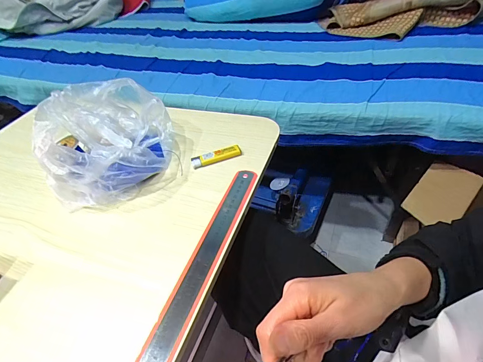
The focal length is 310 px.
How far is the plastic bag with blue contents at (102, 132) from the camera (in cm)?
48.1
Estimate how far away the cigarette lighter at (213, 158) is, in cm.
50.2
